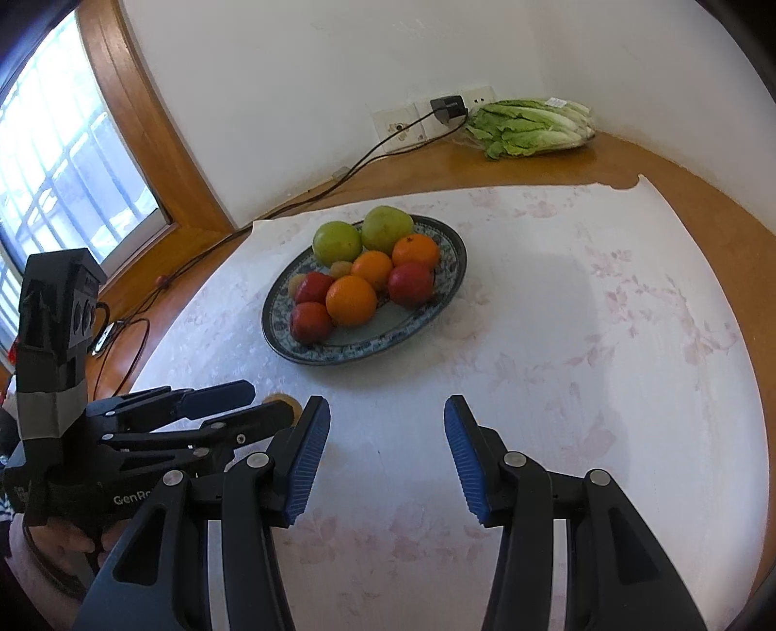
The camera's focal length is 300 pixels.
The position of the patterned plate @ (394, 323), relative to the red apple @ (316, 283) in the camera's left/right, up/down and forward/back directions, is 5.8 cm to the right, 3.0 cm down and 1.6 cm back.
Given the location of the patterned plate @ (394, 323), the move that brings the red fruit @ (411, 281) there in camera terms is 1.0 cm to the left, 2.7 cm down and 1.3 cm forward.
